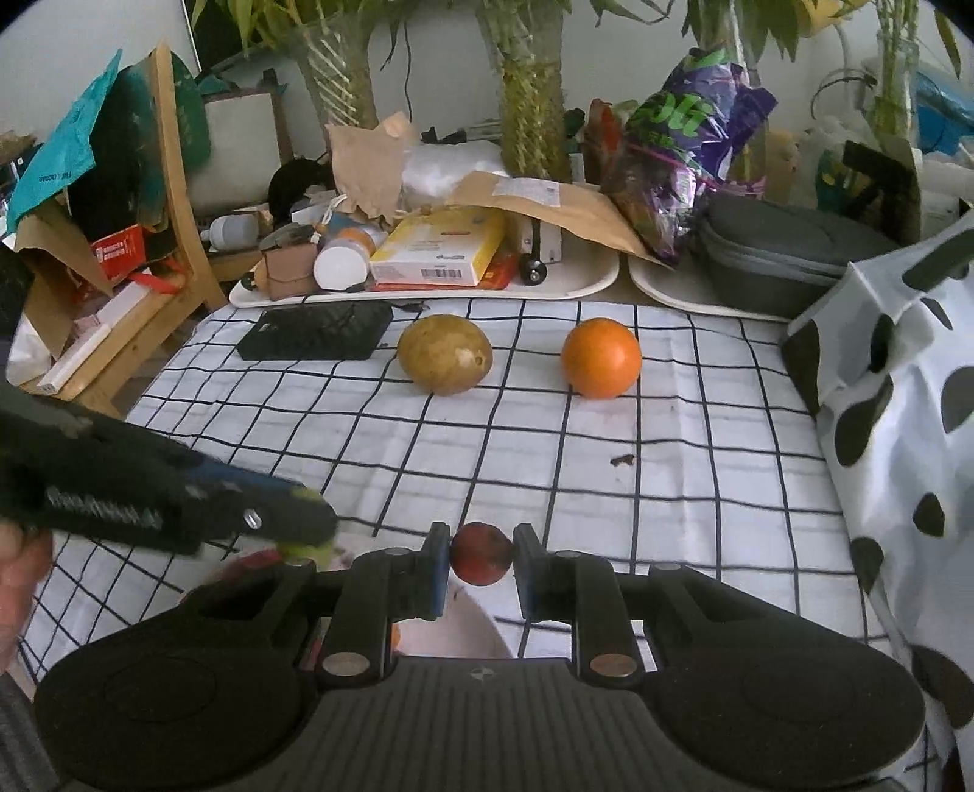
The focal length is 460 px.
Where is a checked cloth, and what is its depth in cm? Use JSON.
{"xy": [609, 476], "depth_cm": 25.2}
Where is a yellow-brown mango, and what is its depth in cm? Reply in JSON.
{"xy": [445, 355], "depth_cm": 28.4}
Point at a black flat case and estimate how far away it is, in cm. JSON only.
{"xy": [317, 331], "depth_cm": 38.4}
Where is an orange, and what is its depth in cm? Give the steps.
Location: (601, 358)
Opposite edges: (601, 317), (601, 399)
Span in the image = 399 - 317 = 82 px
Actual span ≈ 5.1 cm
Depth = focal length × actual span / span in the image = 460 × 5.1 / 82 = 28.6 cm
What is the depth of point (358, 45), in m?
0.39
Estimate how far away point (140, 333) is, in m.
0.64
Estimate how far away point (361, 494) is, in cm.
26.8
